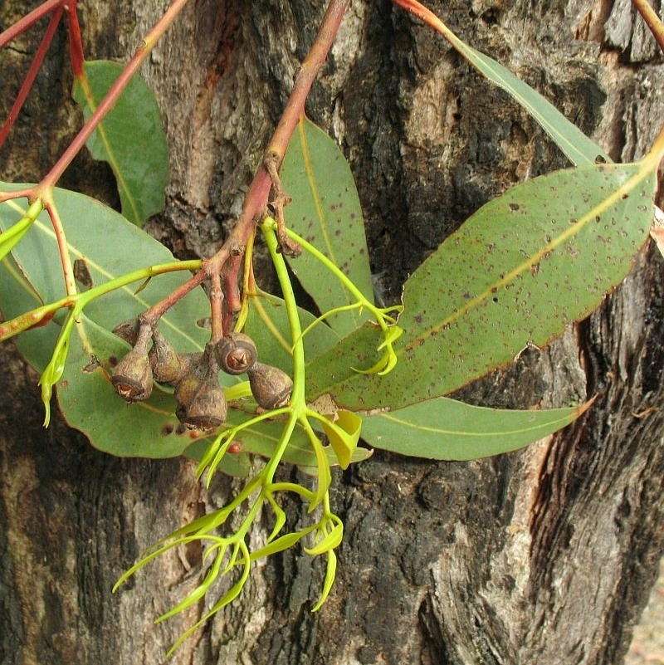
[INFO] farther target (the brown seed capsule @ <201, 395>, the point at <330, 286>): the point at <330, 286>
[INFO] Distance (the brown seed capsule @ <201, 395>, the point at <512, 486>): 144 millimetres
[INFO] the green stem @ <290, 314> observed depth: 255 millimetres
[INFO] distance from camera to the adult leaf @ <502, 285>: 281 millimetres
